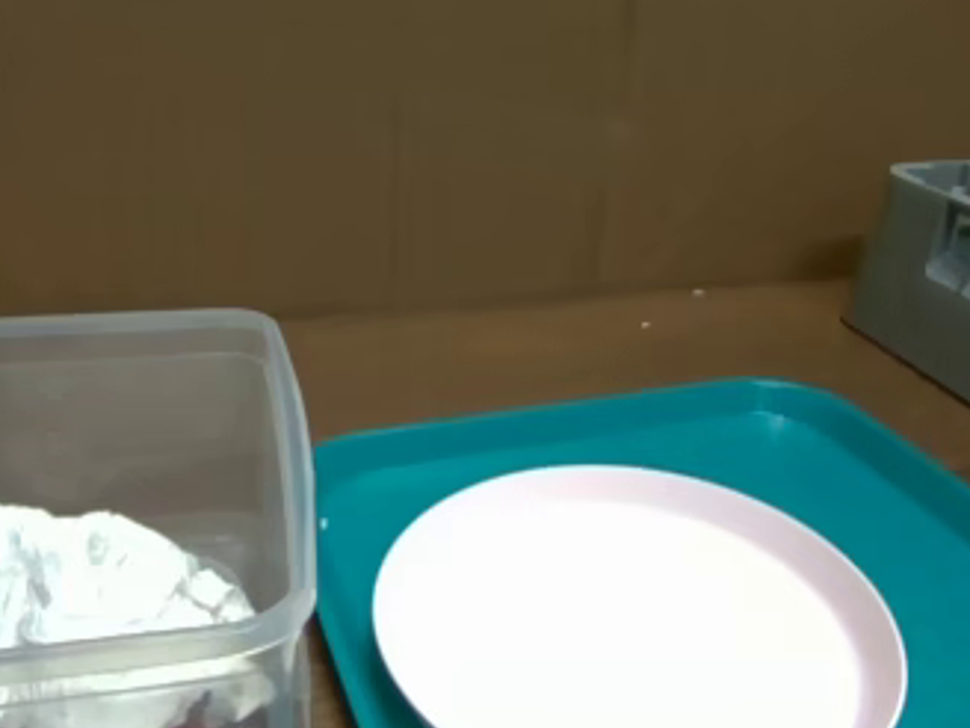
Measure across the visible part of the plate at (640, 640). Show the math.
Actual size ~ 18.2 cm
Edges: (374, 591), (899, 708)
Apparent size = sqrt((899 - 374)**2 + (708 - 591)**2) = 538 px
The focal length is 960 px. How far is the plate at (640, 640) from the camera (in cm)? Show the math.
Distance from the camera = focal length * actual size / apparent size = 960 * 18.2 / 538 = 32.5 cm
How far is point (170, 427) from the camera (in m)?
0.368
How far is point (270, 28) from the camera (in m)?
0.530
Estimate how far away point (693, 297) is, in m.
0.678
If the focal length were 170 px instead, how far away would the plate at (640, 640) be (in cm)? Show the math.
Distance from the camera = focal length * actual size / apparent size = 170 * 18.2 / 538 = 5.8 cm
